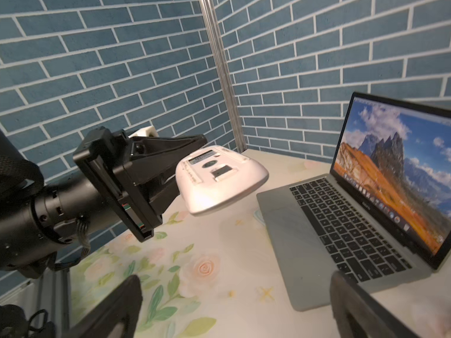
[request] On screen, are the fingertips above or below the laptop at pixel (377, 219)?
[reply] In the 2D image, the fingertips are below the laptop at pixel (377, 219).
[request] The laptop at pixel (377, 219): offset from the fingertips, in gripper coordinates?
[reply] Move the gripper 29 centimeters to the right, 18 centimeters down and 25 centimeters forward.
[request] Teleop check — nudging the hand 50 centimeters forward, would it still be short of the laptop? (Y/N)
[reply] N
